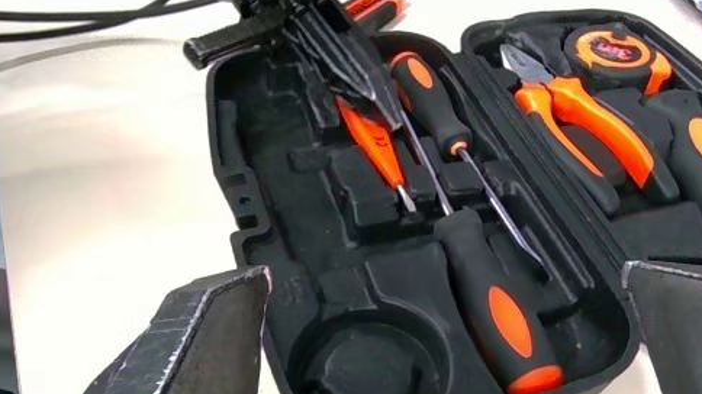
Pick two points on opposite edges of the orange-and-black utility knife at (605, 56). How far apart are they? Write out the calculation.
Physical span ~ 6.1 cm
Opposite edges: (568, 54), (669, 62)
Span in the image = sqrt((669 - 568)**2 + (62 - 54)**2) = 101 px
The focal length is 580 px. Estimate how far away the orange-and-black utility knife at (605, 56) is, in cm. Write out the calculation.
Depth = focal length * physical span / span in the image = 580 * 6.1 / 101 = 35.0 cm
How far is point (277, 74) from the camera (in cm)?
32.4
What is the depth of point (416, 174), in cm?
27.7
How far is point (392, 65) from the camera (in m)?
0.335
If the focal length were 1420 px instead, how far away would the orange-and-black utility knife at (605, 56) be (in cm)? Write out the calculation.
Depth = focal length * physical span / span in the image = 1420 * 6.1 / 101 = 85.8 cm
